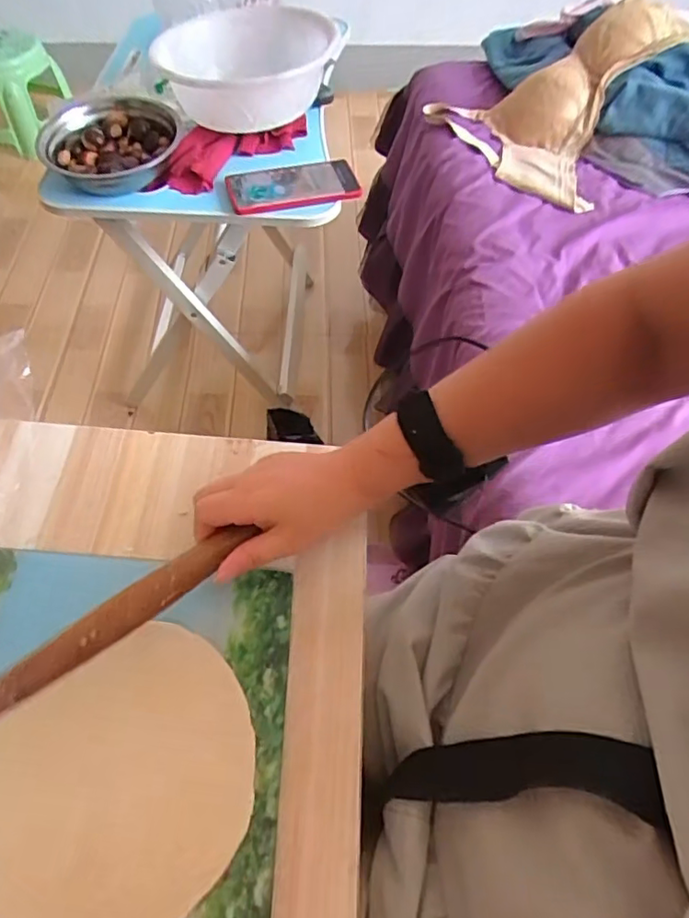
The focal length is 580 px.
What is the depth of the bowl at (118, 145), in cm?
76.5
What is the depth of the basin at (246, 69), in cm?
77.0
